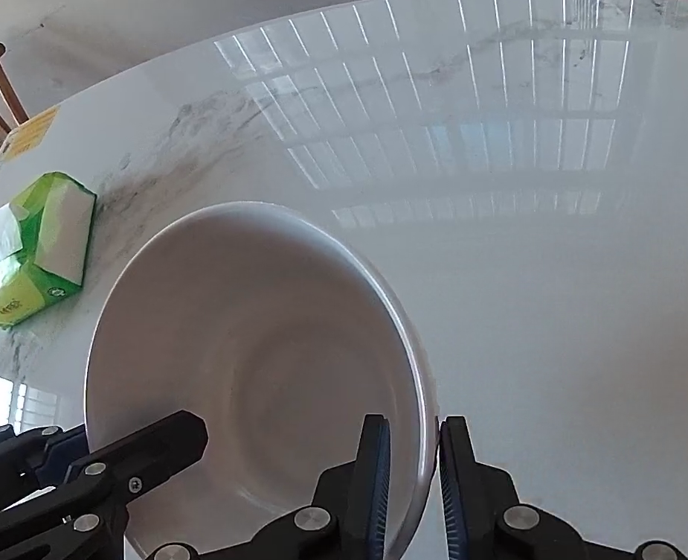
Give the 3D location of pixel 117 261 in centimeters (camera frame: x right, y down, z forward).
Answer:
(-17.7, -1.7, 32.8)

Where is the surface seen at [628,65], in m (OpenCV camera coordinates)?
(0.185, -0.151, 0.242)

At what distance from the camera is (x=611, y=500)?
0.156 m

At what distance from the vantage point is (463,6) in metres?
0.315

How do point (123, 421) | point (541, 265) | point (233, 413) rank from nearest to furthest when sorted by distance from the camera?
point (123, 421) < point (233, 413) < point (541, 265)

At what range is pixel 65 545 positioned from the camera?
0.075m

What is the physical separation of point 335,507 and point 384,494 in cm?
1.3

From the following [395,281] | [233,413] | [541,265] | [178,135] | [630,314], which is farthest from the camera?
[178,135]

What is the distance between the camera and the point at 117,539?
9.1cm

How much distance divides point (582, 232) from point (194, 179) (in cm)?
26.8

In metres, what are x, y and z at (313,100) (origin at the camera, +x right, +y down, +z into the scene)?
(-0.025, -0.131, 0.319)

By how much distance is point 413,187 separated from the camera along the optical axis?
25.5cm

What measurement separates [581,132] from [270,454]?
23.6 cm

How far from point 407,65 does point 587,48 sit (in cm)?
13.0

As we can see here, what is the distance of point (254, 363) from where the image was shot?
0.161 metres

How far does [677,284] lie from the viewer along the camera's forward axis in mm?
181

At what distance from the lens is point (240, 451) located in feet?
0.516

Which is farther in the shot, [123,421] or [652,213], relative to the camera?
[652,213]

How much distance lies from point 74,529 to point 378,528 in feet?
0.232

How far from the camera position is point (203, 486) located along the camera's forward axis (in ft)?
0.481

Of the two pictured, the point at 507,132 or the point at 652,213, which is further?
the point at 507,132

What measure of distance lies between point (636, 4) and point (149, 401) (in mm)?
414

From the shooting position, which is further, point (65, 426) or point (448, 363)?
point (65, 426)
